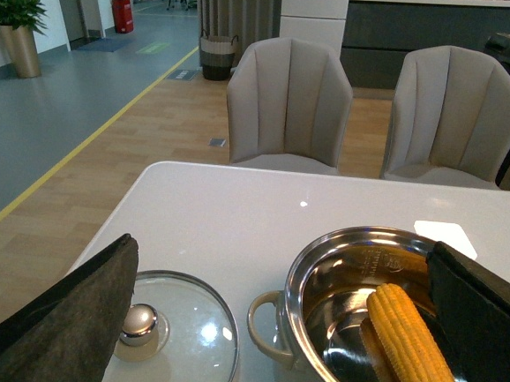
Q1. what sideways move puts the gripper in line with the corn at (413,353)? Tell me briefly.
A1. Close to 144 millimeters right.

Q2. what sideways move puts the gripper in line with the pot at (321,310)? Tell me briefly.
A2. Close to 80 millimeters right.

Q3. The pot at (321,310): still ahead of the fingertips after they advance 300 millimeters in the direction they face?
A3. No.

Q4. How far is the corn at (413,353) in front of your fingers, counting only the direction they point? Tell me briefly.
A4. Looks like 120 millimeters.

